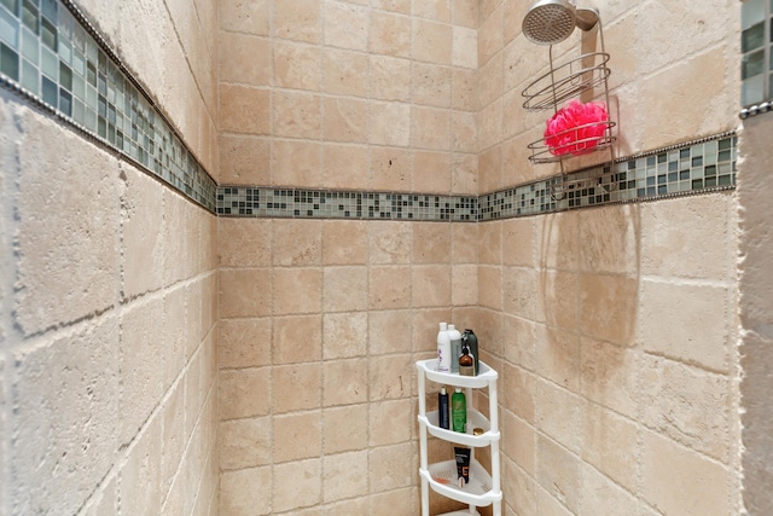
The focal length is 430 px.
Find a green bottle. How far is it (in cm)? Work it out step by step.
Location: (458, 411)
Edges: (458, 387), (459, 432)
Apparent span = √((459 − 458)² + (432 − 387)²) = 45 px
True span ≈ 16.2 cm
Distance from the camera = focal length × true span / apparent span = 430 × 16.2 / 45 = 154.8 cm
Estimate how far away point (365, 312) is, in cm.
159.3
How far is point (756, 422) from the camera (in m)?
0.470
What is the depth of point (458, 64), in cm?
170.7
